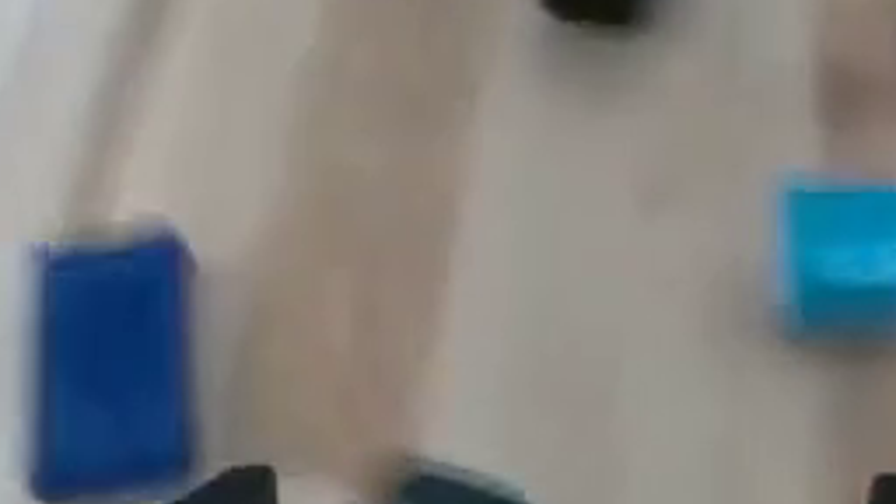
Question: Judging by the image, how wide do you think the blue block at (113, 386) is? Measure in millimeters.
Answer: That'd be about 35 mm.

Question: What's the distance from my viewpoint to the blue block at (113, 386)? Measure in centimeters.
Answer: Around 24.6 cm.

